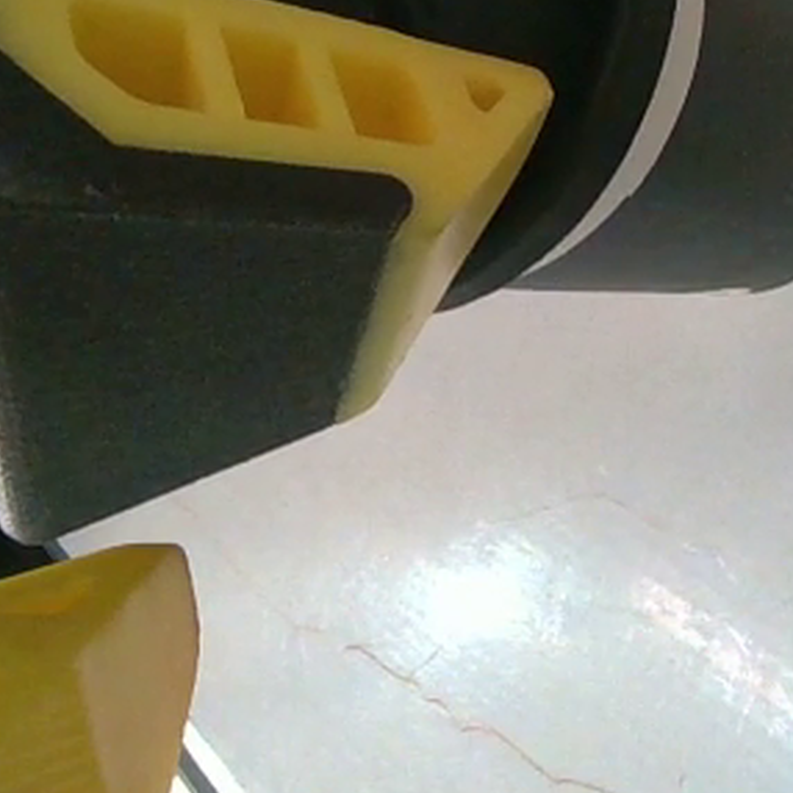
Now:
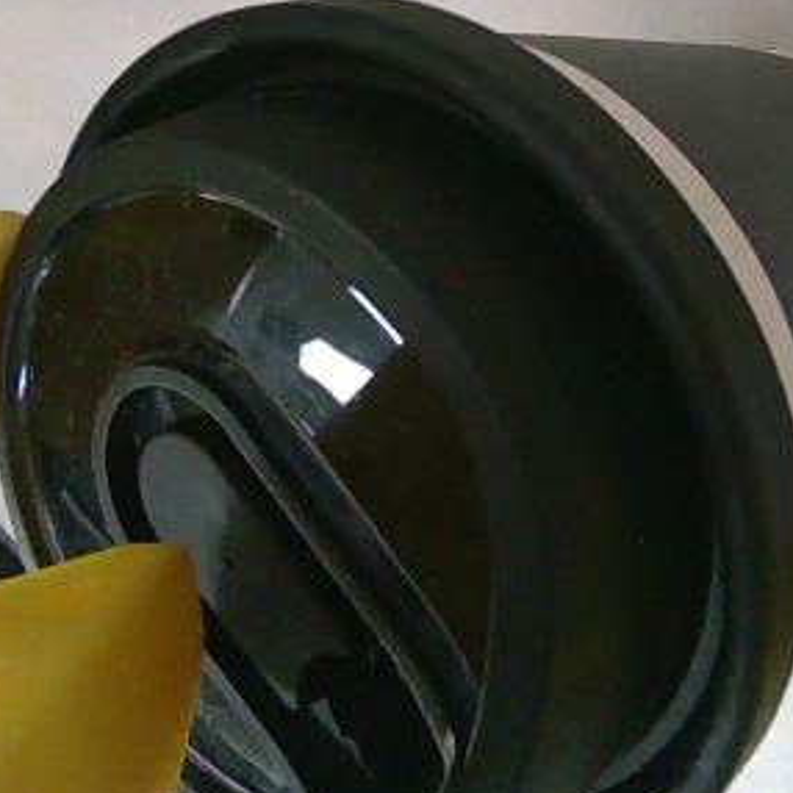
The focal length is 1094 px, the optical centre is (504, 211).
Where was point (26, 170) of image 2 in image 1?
hidden
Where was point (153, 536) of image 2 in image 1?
out of view
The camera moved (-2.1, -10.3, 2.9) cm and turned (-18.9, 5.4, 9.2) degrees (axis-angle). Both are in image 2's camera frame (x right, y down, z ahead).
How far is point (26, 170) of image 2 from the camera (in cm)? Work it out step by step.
Same point in image 1: hidden, so can't triangulate
Depth by eye ≈ 34.9 cm
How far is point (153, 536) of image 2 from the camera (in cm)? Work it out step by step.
Same point in image 1: out of view, so can't triangulate
Depth by eye ≈ 10.3 cm
